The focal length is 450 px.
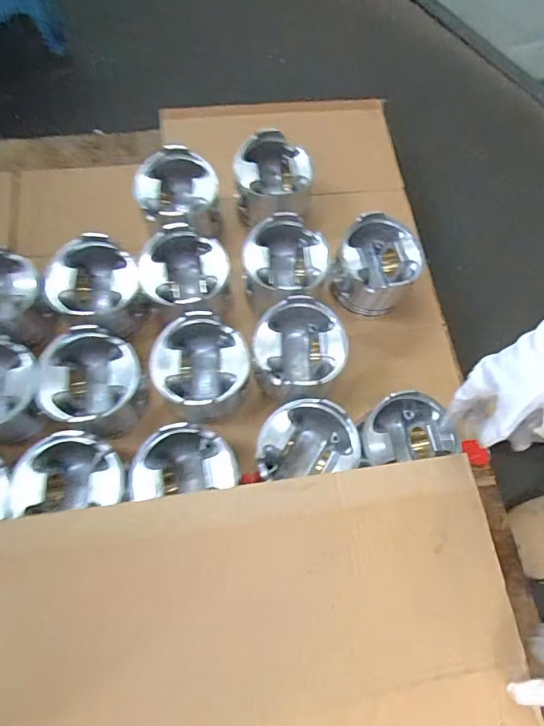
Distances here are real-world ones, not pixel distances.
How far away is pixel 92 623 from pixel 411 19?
151.0 cm

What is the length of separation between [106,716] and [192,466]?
239 millimetres

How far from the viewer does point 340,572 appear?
0.44m

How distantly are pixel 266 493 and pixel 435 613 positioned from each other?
200mm

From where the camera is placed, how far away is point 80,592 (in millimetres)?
429

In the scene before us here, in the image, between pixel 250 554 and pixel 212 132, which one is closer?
pixel 250 554

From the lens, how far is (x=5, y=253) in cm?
55.8

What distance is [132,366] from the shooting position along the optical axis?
521mm

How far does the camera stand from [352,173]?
1.02 metres

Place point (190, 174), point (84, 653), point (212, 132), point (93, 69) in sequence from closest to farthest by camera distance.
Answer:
point (84, 653) < point (190, 174) < point (212, 132) < point (93, 69)

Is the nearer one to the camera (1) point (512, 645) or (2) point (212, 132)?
(1) point (512, 645)

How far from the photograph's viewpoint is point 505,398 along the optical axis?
0.38 metres

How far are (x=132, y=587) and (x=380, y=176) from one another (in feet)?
3.21

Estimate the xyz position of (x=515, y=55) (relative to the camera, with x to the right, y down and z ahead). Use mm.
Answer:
(583, -735, 1071)

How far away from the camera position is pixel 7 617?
1.367ft

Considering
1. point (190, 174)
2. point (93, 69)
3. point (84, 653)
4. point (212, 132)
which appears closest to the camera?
point (84, 653)

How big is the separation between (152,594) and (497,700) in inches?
13.24

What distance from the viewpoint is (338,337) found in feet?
1.72

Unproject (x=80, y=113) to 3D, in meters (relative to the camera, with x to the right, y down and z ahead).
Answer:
(-0.449, -0.585, 1.052)

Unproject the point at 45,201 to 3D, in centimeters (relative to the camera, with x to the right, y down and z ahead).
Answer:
(-38.5, -27.4, 76.0)

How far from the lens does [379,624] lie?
434mm

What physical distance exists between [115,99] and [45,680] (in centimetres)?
110.6
